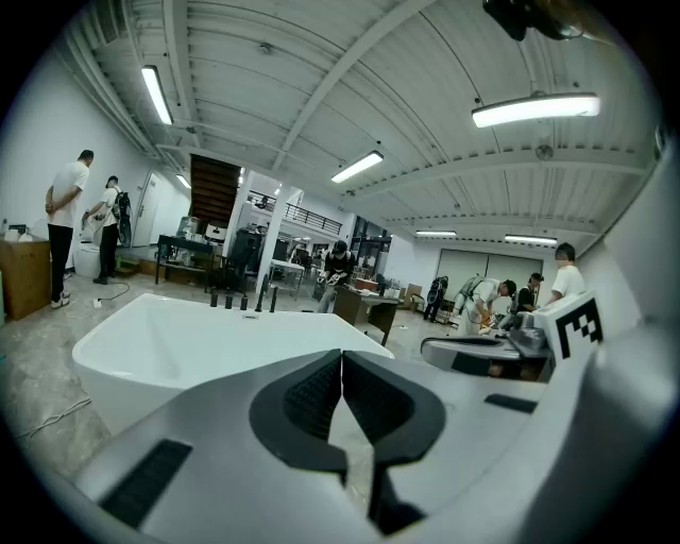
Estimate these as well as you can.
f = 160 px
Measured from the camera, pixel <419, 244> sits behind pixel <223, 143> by 2.83 metres.
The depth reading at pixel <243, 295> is 2.88 metres.
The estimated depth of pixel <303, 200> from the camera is 5.94 metres.
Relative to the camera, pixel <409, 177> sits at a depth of 2.46 metres.
